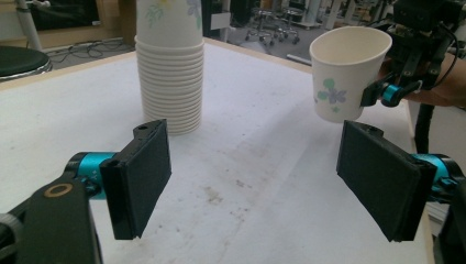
Whats the length of the white paper cup at (x=348, y=51)
Answer: It comes to about 3.9 in.
For my lab report, what is the width of the white paper cup at (x=348, y=51)?
Answer: About 2.4 in.
